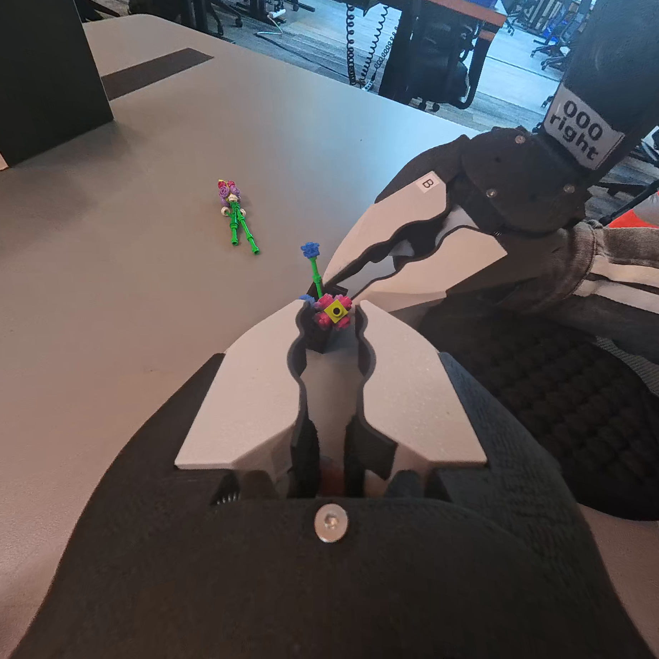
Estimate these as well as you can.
Looking through the camera, the grey table at pixel (140, 279) is about 20.6 cm away.
The scene depth at the spot at (383, 298) is 15.4 cm.
The spot at (346, 397) is at a depth of 18.5 cm.
The small black vase block at pixel (320, 340) sits 19.0 cm from the camera.
Comparing how far the spot at (608, 318) and the spot at (388, 247) are from the camera, the farther is the spot at (608, 318).
The range from the camera to the spot at (492, 81) is 342.1 cm.
Comparing the spot at (325, 614) and the spot at (556, 113), the smaller distance from the camera belongs to the spot at (325, 614).
The estimated distance from the small black vase block at pixel (320, 340) to the spot at (556, 113) is 17.7 cm.
